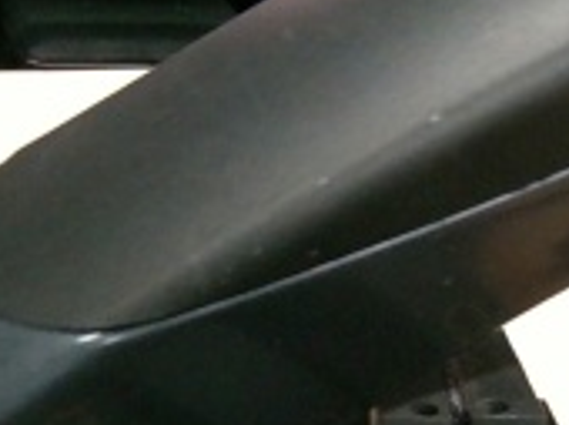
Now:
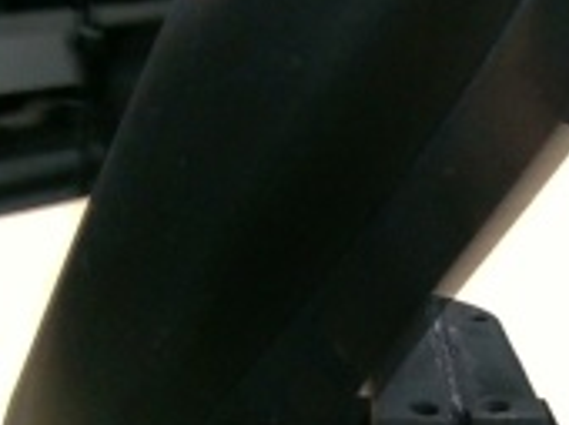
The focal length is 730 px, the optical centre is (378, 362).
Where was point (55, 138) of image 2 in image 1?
out of view
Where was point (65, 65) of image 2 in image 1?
out of view
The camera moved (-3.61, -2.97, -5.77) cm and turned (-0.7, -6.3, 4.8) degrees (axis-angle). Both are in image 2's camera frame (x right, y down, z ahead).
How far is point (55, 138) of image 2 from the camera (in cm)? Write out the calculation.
Same point in image 1: out of view, so can't triangulate
Estimated depth ≈ 186.2 cm
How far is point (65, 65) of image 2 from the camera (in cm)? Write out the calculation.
Same point in image 1: out of view, so can't triangulate
Estimated depth ≈ 142.8 cm
